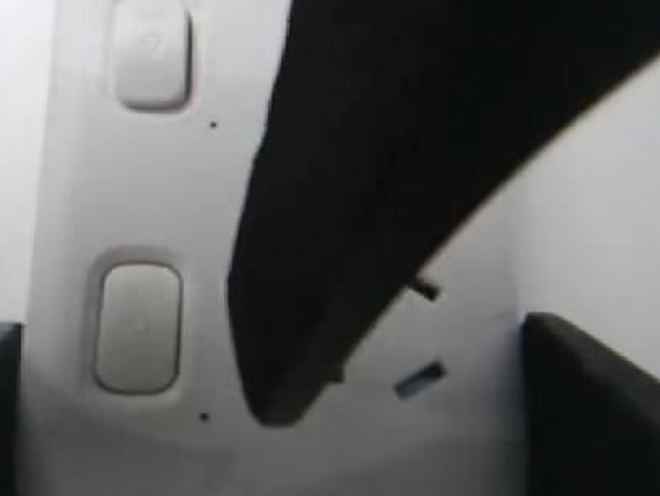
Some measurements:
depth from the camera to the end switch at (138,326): 10.6 centimetres.
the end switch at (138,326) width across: 1.1 centimetres.
